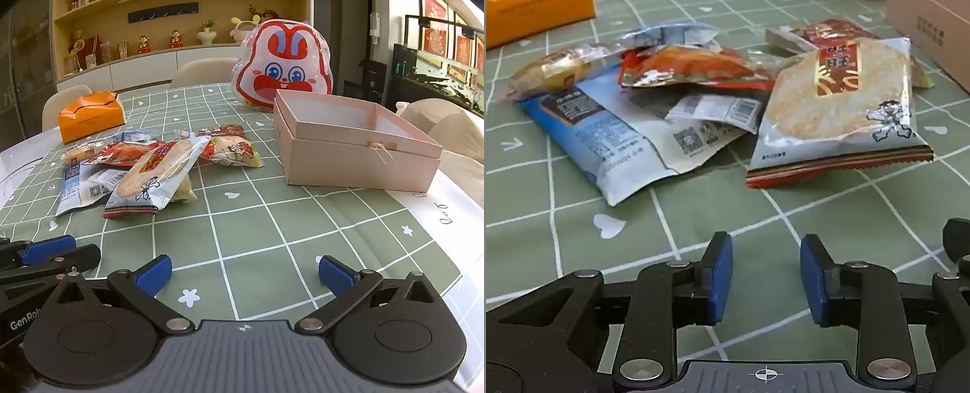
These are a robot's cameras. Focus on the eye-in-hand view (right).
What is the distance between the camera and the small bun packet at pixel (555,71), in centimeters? 25 cm.
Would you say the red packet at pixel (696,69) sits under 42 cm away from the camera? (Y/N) Y.
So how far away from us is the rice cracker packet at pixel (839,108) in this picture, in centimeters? 20 cm.
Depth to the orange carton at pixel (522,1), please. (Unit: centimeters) 35 cm.
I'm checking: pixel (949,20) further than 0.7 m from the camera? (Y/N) N.
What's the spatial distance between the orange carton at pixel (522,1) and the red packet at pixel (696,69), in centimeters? 24 cm.
